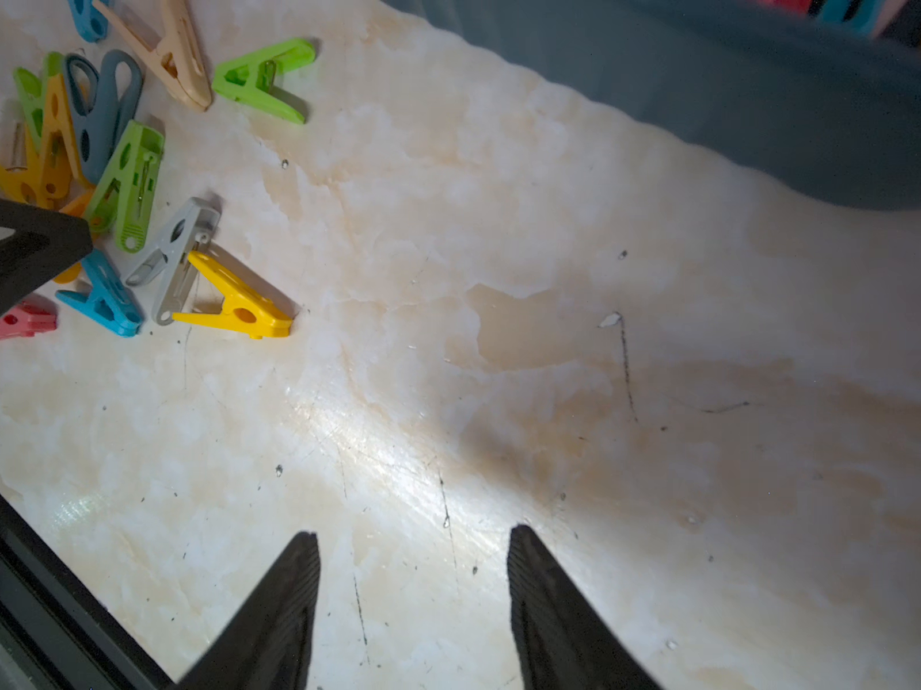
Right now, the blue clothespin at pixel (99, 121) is 9.0 inches from the gripper tips.
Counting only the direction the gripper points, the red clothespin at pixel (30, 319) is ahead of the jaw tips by 4.7 inches.
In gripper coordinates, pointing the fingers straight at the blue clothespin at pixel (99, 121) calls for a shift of 6.0 inches left and 3.6 inches up.
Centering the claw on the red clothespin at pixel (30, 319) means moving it 8.0 inches left and 0.2 inches up.
